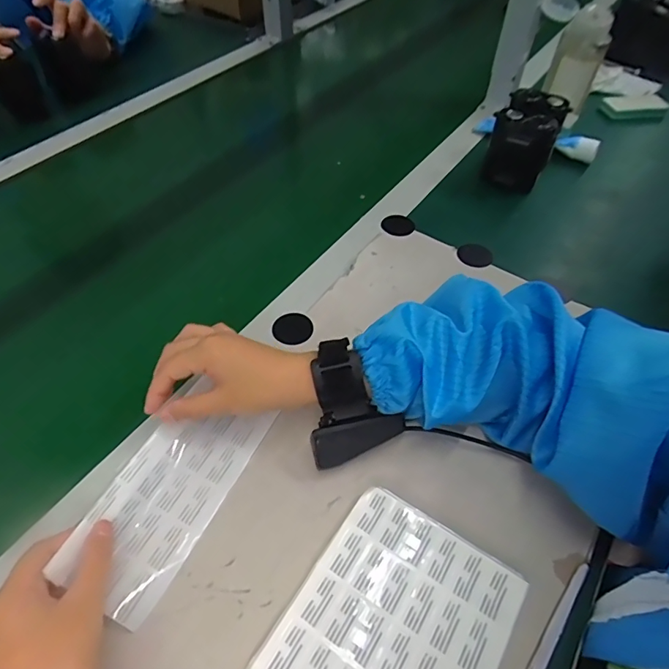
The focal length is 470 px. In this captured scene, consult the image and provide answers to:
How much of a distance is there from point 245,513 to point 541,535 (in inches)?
8.29

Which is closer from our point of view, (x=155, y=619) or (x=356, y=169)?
(x=155, y=619)

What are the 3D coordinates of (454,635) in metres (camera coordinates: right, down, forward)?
(0.073, 0.182, 0.285)

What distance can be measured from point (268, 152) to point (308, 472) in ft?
3.429

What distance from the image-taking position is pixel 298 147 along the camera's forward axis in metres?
1.243

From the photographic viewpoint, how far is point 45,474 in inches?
19.71

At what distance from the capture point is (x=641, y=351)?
11.76 inches

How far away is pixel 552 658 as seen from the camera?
0.933ft

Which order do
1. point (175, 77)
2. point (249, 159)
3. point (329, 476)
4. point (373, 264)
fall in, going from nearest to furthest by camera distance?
point (329, 476), point (373, 264), point (175, 77), point (249, 159)

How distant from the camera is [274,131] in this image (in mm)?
1170

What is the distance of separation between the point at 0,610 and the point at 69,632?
0.129 ft

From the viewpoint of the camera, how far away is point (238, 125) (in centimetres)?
113.6

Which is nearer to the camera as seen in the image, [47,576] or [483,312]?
[47,576]

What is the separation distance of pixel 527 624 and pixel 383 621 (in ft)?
0.292

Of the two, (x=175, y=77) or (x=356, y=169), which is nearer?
(x=175, y=77)

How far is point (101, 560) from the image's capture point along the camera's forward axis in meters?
0.288

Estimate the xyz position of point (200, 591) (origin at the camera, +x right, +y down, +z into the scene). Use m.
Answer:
(-0.087, 0.166, 0.305)

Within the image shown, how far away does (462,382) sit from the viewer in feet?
1.071

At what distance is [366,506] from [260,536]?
7.7 cm

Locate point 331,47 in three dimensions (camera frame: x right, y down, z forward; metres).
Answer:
(-0.007, -0.736, 1.207)

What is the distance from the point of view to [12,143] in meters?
0.730

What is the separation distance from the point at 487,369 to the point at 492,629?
163mm

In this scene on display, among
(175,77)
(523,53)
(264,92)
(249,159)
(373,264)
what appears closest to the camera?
(373,264)
